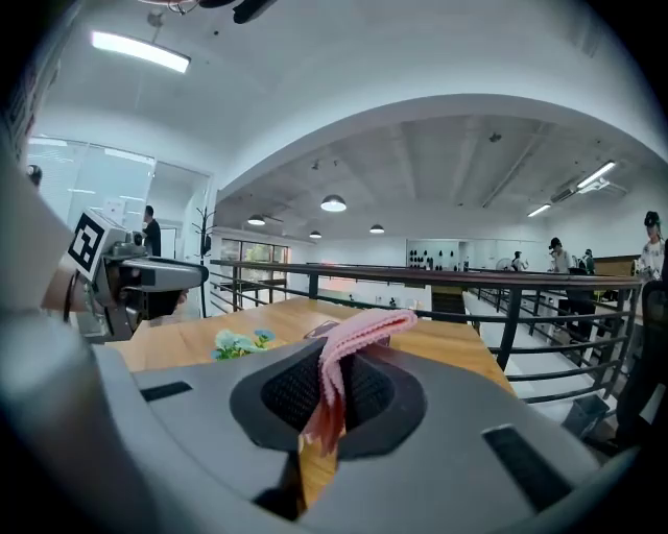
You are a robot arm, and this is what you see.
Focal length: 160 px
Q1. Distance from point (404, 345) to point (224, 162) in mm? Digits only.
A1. 3190

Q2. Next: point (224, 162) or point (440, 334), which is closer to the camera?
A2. point (440, 334)

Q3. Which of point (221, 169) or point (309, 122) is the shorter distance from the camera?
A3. point (309, 122)

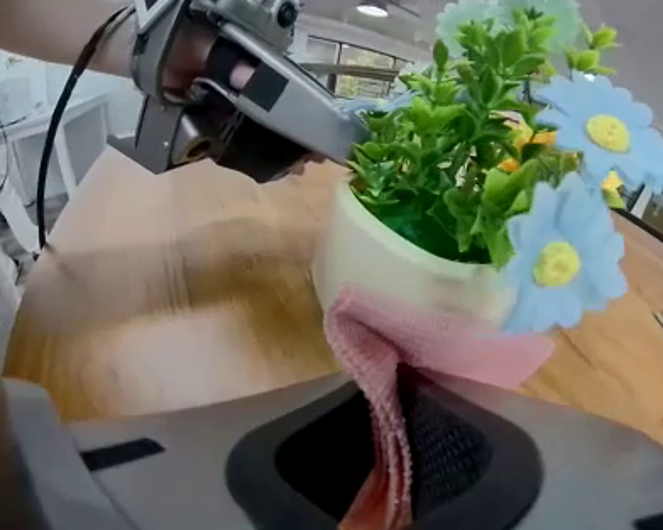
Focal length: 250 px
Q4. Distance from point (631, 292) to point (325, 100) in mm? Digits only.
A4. 387

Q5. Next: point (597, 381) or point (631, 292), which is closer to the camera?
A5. point (597, 381)

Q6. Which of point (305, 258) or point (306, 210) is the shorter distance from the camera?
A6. point (305, 258)

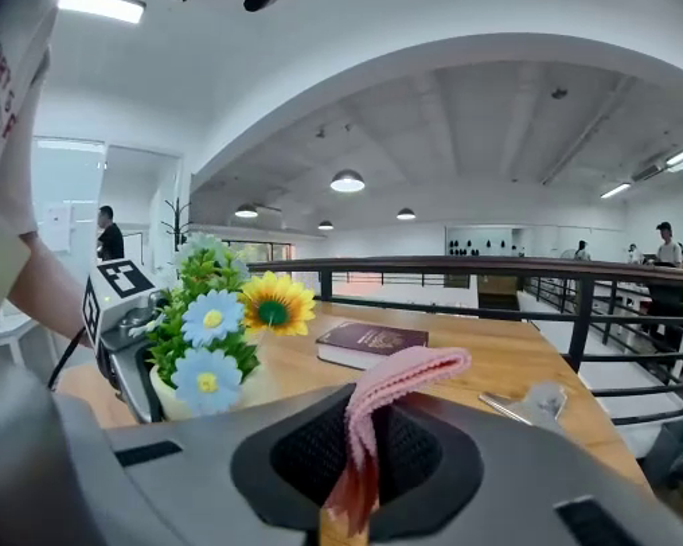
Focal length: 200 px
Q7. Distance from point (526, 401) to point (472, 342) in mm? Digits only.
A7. 271

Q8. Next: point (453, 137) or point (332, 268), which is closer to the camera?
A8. point (332, 268)

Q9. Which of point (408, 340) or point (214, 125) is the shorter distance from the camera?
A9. point (408, 340)

